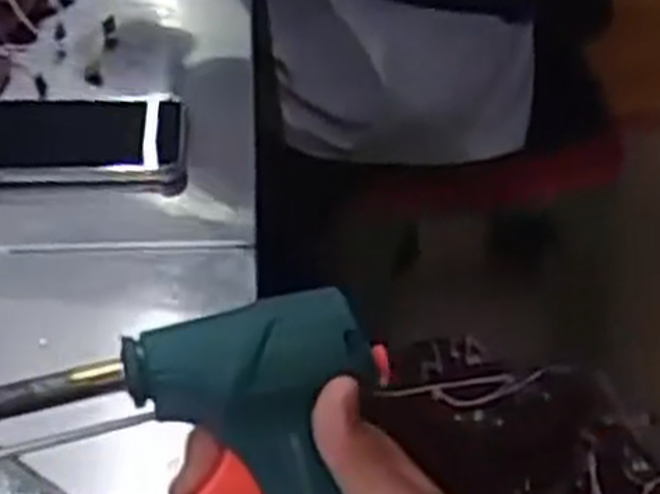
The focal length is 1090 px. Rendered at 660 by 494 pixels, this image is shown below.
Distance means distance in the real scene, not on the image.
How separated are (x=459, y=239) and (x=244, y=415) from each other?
0.92 m

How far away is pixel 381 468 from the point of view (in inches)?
15.73

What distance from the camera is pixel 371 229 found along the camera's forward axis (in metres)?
1.25

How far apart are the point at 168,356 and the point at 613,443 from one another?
2.088 feet

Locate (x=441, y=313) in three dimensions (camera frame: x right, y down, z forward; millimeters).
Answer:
(136, 81, 1353)

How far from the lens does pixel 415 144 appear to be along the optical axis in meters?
1.04

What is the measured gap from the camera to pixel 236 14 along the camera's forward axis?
0.99m

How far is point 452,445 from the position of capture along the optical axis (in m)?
0.86

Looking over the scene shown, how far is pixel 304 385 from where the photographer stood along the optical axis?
394mm

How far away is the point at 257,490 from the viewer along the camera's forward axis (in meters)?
0.41

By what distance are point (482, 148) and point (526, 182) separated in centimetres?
10.3

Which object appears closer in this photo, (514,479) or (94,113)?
(94,113)

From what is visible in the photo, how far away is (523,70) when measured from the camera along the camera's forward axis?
1.02 m

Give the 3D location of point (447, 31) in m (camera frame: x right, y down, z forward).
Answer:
(0.106, -0.196, 1.002)

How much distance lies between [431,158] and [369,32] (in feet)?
0.47

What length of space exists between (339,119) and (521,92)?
0.581 feet

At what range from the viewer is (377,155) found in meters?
1.04

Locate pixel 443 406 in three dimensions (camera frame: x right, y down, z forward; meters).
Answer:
(0.091, 0.129, 0.891)

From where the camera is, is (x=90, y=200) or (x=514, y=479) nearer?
(x=90, y=200)
